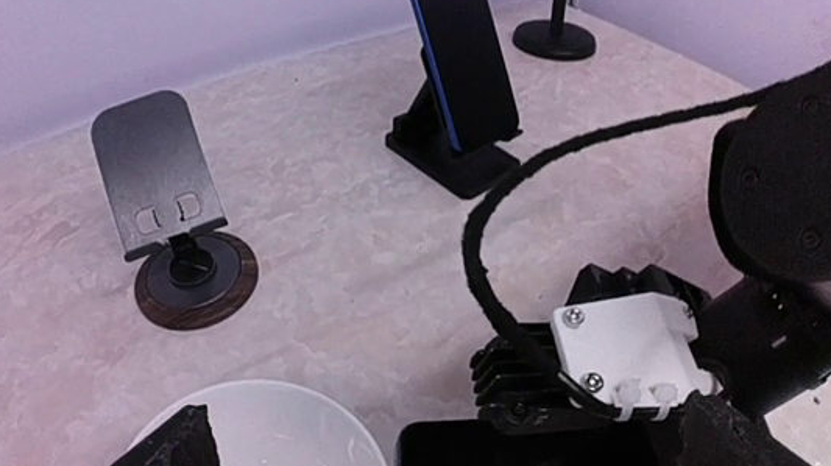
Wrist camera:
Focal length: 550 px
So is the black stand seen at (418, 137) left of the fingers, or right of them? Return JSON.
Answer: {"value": "left"}
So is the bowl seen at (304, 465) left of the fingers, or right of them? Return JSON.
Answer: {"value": "left"}
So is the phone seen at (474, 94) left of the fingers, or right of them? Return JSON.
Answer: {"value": "right"}
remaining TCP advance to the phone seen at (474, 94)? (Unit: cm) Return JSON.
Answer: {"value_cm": 35.2}
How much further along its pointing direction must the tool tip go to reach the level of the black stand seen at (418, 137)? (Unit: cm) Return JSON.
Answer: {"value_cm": 40.6}
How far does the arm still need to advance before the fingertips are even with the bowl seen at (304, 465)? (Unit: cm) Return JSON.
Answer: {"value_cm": 7.5}
